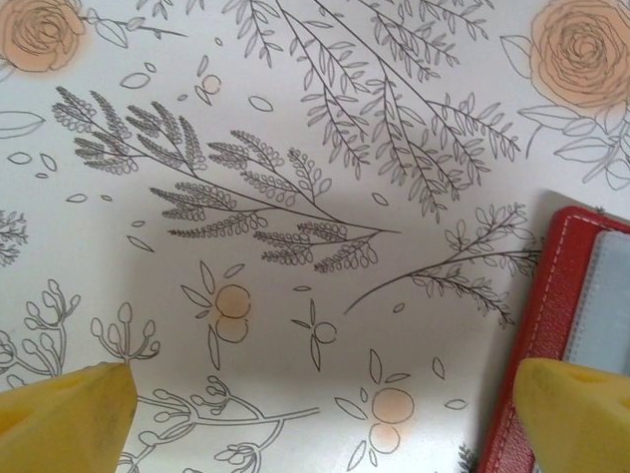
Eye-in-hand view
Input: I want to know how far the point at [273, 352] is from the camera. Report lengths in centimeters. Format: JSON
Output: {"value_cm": 11.8}
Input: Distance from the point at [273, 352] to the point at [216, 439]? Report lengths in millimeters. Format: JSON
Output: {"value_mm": 31}
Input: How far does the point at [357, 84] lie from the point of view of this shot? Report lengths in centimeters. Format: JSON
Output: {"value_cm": 12.2}
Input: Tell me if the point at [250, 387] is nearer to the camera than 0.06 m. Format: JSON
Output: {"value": false}
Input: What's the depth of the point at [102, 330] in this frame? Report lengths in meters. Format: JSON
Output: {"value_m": 0.117}
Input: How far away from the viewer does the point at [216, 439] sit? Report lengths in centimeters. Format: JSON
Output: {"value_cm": 11.6}
